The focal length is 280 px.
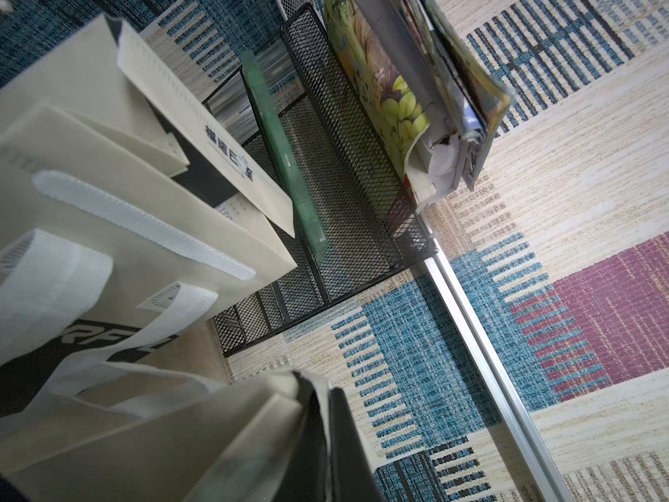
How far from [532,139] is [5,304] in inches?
20.56

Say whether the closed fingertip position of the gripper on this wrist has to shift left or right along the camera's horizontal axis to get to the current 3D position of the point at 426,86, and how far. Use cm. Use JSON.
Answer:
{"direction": "right", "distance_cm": 7.3}

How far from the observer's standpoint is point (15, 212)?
0.08 metres

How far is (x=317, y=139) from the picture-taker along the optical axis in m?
0.49

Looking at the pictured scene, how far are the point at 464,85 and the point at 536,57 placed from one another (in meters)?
0.33

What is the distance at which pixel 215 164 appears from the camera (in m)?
0.12

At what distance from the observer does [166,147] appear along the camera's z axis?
10.6 centimetres

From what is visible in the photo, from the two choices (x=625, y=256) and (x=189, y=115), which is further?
(x=625, y=256)

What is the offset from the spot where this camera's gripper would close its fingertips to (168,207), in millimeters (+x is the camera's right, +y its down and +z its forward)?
(-59, -65, 5)

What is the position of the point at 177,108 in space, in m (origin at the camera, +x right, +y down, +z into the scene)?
(-0.061, -0.051, 0.107)

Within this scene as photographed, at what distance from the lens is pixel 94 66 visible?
0.09m

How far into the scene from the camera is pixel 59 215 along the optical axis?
0.281 feet

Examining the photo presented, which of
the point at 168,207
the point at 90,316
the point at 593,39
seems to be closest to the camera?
the point at 168,207

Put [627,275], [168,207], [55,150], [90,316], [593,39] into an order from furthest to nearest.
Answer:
[593,39]
[627,275]
[90,316]
[168,207]
[55,150]

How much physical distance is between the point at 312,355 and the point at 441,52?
0.42m

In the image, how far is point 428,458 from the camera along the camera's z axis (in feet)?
1.38

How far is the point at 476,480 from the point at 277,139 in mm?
505

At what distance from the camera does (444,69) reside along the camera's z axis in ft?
0.66

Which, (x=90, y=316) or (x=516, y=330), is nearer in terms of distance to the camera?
(x=90, y=316)

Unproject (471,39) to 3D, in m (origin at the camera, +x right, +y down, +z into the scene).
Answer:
(0.210, -0.304, 0.437)

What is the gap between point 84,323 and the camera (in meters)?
0.13

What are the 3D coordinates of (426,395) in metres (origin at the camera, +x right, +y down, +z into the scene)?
(0.136, 0.201, 0.427)

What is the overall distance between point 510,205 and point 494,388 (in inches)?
9.14

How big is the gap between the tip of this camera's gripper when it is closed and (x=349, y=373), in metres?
0.39

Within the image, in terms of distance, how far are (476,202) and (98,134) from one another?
1.448ft

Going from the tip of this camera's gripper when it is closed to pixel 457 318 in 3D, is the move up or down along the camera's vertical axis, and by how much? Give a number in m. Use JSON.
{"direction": "down", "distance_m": 0.034}

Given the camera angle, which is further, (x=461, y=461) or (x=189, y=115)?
(x=461, y=461)
